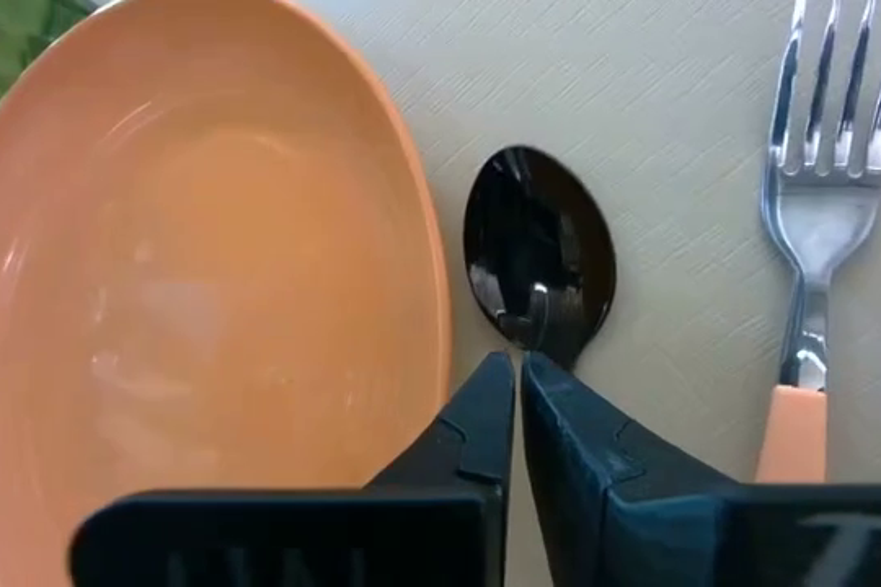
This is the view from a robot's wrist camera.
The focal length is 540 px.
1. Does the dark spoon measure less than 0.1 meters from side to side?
Yes.
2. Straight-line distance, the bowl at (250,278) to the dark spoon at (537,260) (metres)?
0.103
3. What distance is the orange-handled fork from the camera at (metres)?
0.127
